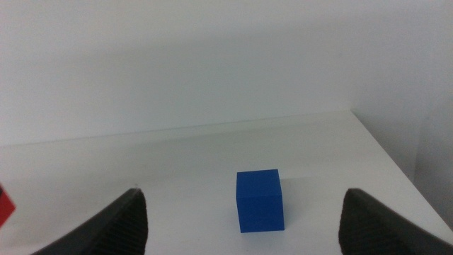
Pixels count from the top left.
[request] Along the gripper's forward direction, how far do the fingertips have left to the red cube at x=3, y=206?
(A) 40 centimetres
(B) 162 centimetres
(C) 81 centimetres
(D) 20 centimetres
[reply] D
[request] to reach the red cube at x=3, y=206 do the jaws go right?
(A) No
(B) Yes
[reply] A
